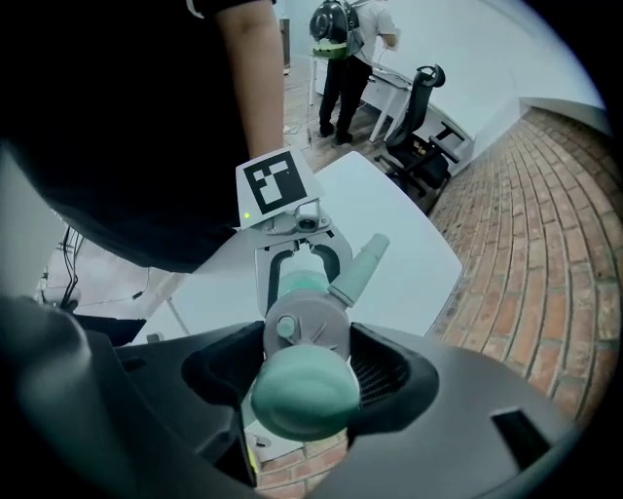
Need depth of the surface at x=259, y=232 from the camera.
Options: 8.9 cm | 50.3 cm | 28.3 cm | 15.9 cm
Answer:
15.9 cm
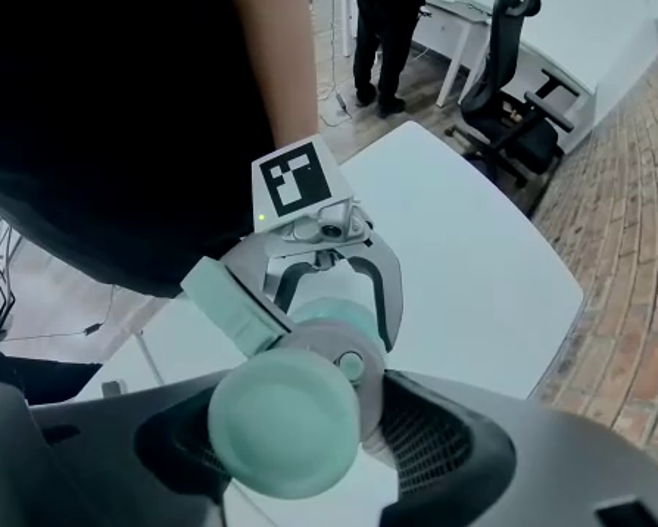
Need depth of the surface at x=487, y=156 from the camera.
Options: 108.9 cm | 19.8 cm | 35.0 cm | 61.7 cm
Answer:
108.9 cm
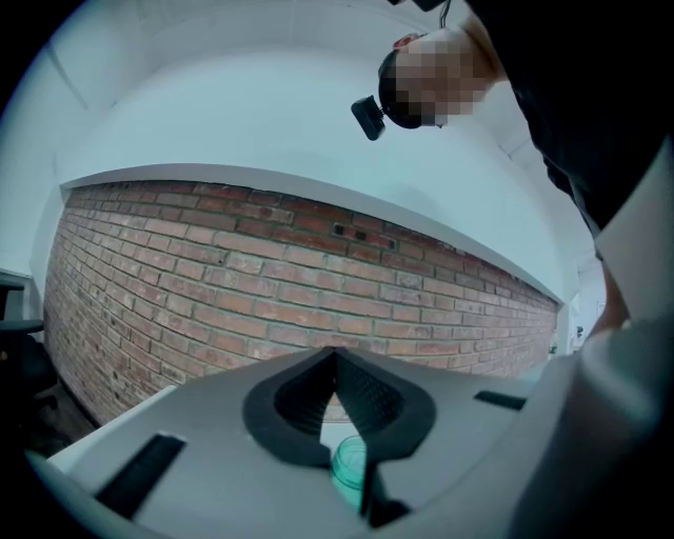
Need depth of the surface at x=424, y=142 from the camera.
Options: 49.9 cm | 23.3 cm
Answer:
49.9 cm
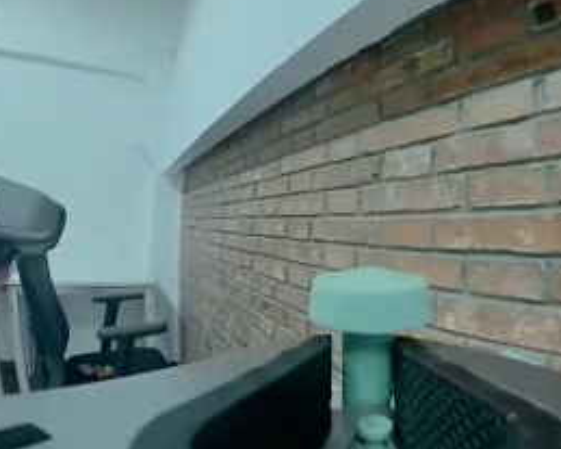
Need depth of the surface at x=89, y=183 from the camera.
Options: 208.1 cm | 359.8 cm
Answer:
208.1 cm
